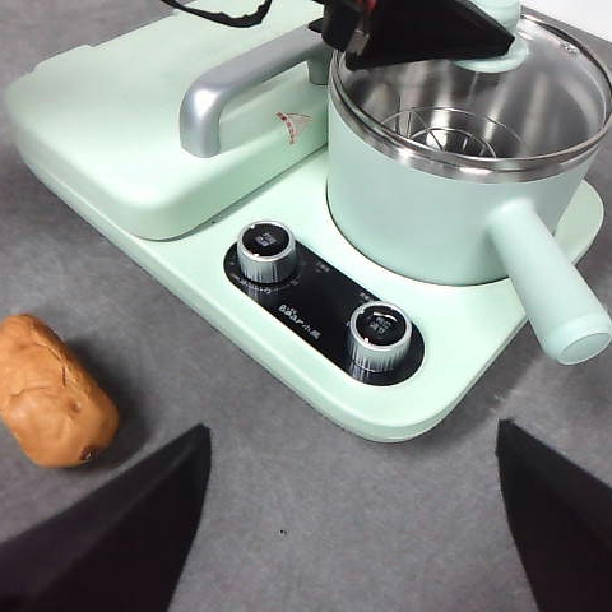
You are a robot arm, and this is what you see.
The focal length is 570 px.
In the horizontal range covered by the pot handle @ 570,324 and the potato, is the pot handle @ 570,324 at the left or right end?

right

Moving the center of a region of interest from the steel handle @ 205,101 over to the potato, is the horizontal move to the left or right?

left

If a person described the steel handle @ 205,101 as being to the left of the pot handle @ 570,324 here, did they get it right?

yes

